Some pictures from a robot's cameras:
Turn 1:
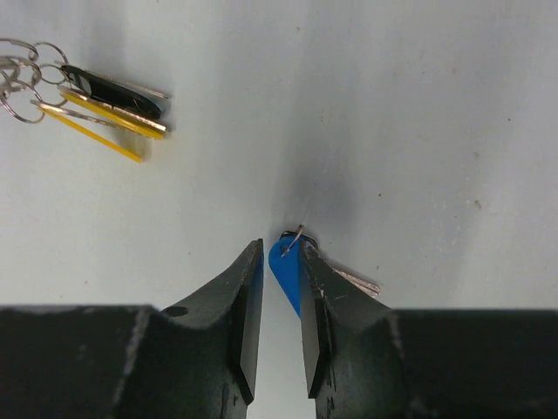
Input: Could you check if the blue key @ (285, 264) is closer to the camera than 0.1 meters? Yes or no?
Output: No.
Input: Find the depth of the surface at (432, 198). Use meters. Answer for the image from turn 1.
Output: 0.147 meters.
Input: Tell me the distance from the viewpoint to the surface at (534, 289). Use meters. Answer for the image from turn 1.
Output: 0.141 meters.
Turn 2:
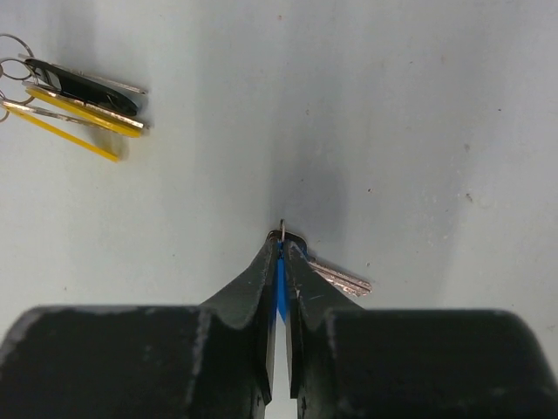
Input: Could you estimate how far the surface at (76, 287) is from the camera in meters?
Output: 0.190 meters.
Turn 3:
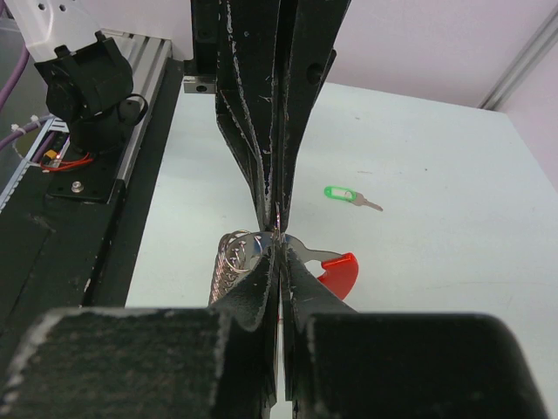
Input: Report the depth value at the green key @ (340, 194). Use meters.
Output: 0.517 meters.
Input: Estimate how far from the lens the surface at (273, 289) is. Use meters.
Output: 0.095 meters.
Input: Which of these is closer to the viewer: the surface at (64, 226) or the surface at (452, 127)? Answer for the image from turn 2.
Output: The surface at (452, 127).
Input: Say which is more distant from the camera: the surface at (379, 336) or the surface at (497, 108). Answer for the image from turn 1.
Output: The surface at (497, 108).
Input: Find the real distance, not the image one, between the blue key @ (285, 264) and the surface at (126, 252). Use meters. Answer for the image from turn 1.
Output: 0.094 meters.
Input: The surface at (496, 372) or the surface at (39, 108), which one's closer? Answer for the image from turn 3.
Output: The surface at (496, 372).
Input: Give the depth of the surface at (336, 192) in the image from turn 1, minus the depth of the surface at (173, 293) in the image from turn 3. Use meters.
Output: -0.221 meters.
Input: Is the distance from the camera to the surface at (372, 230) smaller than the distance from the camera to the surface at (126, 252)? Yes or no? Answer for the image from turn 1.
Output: Yes.
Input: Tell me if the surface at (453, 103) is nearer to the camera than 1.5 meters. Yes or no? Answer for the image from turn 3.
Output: Yes.
